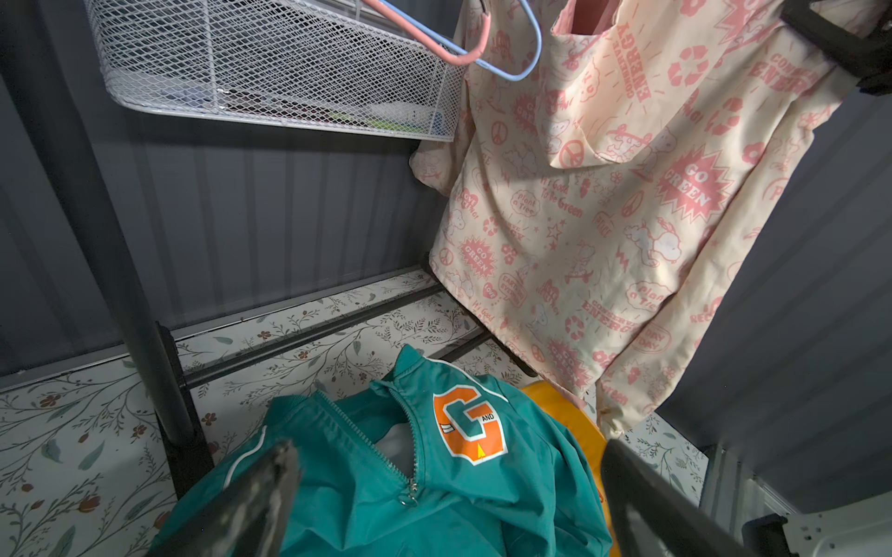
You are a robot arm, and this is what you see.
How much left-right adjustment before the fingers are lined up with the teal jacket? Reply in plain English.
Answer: 5.0 cm right or so.
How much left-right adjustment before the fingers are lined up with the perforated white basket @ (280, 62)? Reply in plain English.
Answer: 16.3 cm left or so.
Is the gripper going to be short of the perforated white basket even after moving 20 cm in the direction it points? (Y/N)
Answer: Y
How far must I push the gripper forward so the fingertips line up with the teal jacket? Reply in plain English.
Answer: About 11.1 cm.
